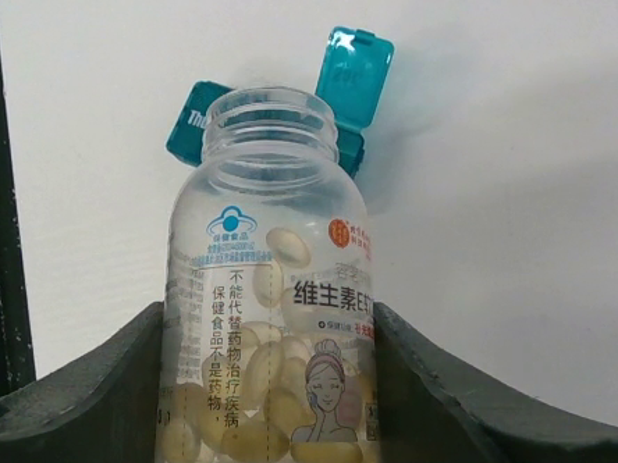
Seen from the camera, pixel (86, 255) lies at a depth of 27.3 cm.
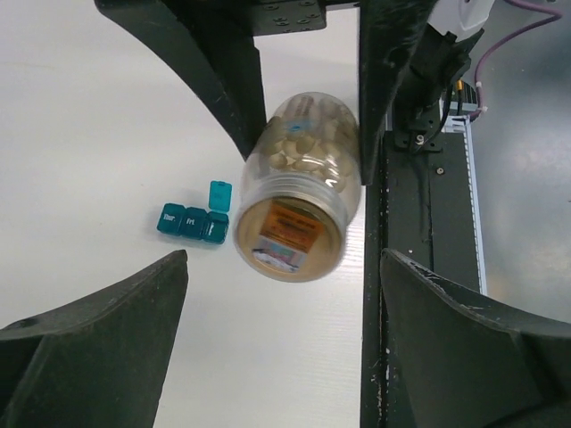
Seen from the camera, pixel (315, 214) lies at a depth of 11.6 cm.
